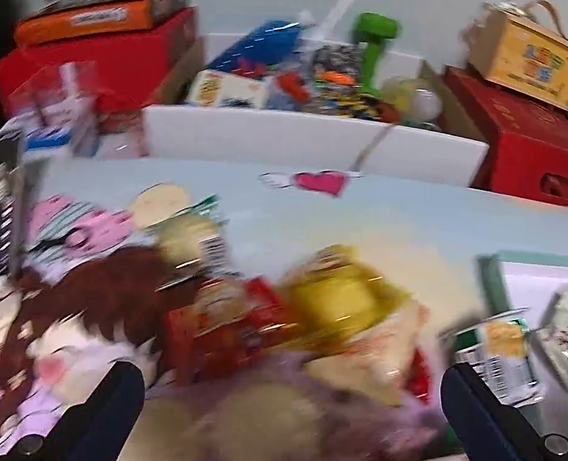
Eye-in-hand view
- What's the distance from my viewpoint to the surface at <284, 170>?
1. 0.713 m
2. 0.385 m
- 2
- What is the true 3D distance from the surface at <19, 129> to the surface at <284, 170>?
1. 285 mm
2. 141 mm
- 1
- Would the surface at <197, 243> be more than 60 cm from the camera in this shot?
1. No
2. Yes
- 1
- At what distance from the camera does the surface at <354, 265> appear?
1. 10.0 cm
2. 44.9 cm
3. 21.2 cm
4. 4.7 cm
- 3
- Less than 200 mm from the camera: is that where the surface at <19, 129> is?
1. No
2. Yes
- 1
